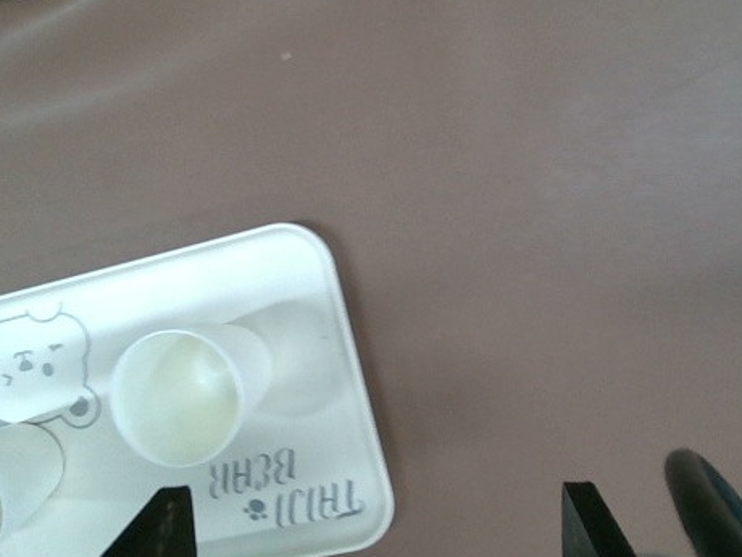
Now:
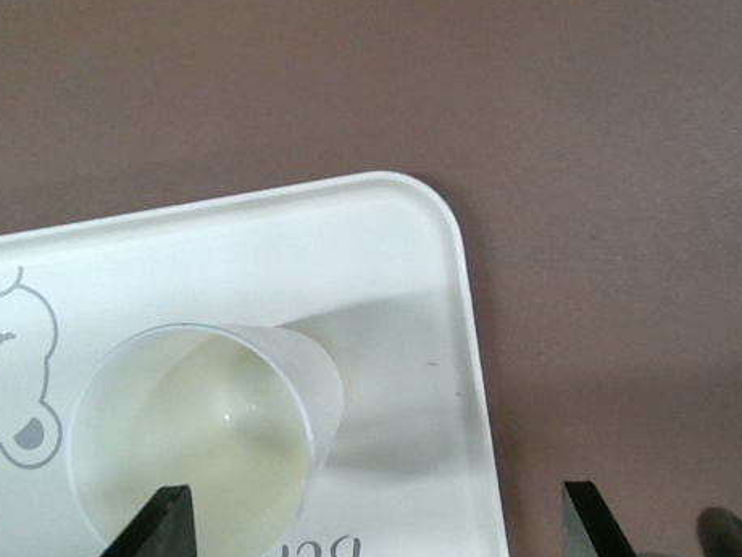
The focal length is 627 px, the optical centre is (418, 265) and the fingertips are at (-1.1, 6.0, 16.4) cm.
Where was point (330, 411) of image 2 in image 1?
[262, 372]
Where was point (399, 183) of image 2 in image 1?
[291, 229]
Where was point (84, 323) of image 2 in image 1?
[106, 333]
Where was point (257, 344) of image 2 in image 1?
[212, 338]
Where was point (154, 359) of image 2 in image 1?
[151, 352]
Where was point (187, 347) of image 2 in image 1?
[171, 342]
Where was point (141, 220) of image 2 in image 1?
[132, 266]
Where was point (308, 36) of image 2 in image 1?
[226, 139]
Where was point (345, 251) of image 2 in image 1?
[263, 273]
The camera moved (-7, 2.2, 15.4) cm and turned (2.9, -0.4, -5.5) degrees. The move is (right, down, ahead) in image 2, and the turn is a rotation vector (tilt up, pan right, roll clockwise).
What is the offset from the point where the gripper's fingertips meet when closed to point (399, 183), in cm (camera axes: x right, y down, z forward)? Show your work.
Match in image 1: (291, 229)
Lens distortion: small
Corrected for the turn = (291, 229) rotated by (-2.9, 0.4, 5.5) degrees = (298, 249)
Disparity in x = 298 - 399 = -101 px
Pixels from centre = 298 - 418 = -120 px
Depth = (focal length × move right - pixels from centre × move ahead) / disparity = (627 × (-7) - (-120) × 15.4) / (-101) = (-4389 - (-1848)) / (-101) = -2541 / (-101) = 25.2 cm
Right of the camera = (x - centre x) × depth / focal length = (399 - 418) × 25.2 / 627 = -0.8 cm
Down from the camera = (y - centre y) × depth / focal length = (183 - 265) × 25.2 / 627 = -3.3 cm
From the fingertips = (right, down, depth) - fingertips = (-0.8, -3.3, 25.2) - (-1.1, 6.0, 16.4) = (0.3, -9.3, 8.8) cm
Between the fingers? no
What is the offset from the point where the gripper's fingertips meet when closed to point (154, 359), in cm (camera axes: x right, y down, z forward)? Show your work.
Match in image 1: (151, 352)
Lens distortion: small
Corrected for the turn = (151, 352) rotated by (-2.9, 0.4, 5.5) degrees = (146, 358)
Disparity in x = 146 - 154 = -8 px, too small to triangulate
Estimated depth ≈ 21.4 cm
Right of the camera = (x - centre x) × depth / focal length = (154 - 418) × 21.4 / 627 = -9.0 cm
Down from the camera = (y - centre y) × depth / focal length = (359 - 265) × 21.4 / 627 = 3.2 cm
From the fingertips = (right, down, depth) - fingertips = (-9.0, 3.2, 21.4) - (-1.1, 6.0, 16.4) = (-7.9, -2.8, 5.0) cm
Between the fingers? no
